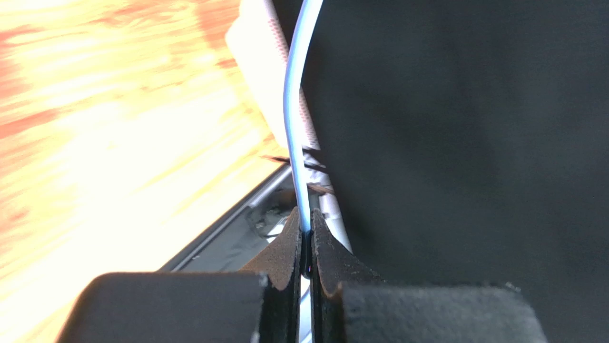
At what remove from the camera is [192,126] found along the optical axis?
0.563 m

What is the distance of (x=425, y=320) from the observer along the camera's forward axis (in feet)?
0.100

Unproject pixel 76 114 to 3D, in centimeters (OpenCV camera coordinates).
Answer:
(-32.0, -8.3, 42.0)

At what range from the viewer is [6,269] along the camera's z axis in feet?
1.172

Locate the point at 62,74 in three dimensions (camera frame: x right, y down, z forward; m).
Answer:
(-0.331, -0.135, 0.410)

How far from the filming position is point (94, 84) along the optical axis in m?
0.439

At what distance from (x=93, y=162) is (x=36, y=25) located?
18.4 cm

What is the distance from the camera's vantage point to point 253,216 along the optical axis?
2.163 ft

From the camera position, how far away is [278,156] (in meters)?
0.744

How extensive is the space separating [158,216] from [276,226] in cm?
27.2

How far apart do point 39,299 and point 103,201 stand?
0.137 meters

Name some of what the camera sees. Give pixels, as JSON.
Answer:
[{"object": "hanger", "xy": [289, 107]}]

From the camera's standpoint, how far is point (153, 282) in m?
0.033

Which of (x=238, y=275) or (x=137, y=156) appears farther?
(x=137, y=156)

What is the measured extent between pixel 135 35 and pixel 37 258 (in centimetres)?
35.0

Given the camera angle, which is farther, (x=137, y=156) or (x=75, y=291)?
(x=137, y=156)

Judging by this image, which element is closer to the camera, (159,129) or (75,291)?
(75,291)

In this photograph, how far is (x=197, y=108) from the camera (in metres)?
0.574
